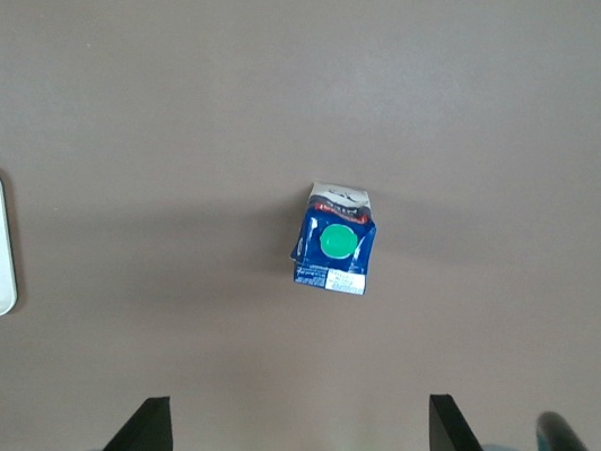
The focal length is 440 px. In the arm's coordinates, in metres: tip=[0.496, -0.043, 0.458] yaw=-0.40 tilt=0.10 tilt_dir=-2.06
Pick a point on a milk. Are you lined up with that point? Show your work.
Milk: at (333, 253)
Where the gripper would land: (317, 247)
Offset right in the picture: about 0.015 m
Offset up in the picture: about -0.005 m
Picture right, in the arm's axes = (cos(yaw), sin(yaw)) = (cos(-0.40), sin(-0.40)) = (0.921, -0.389)
Picture up, in the arm's axes = (-sin(yaw), cos(yaw)) = (0.389, 0.921)
Move = offset right * picture right + offset up * picture up = 0.015 * (0.921, -0.389) + (-0.005) * (0.389, 0.921) = (0.012, -0.010) m
Target = tip + move = (0.496, -0.043) + (0.012, -0.010) = (0.508, -0.053) m
Length of the move = sqrt(0.012^2 + (-0.010)^2) = 0.016 m
Lined up (within 0.02 m)? 0.016 < 0.02, so yes
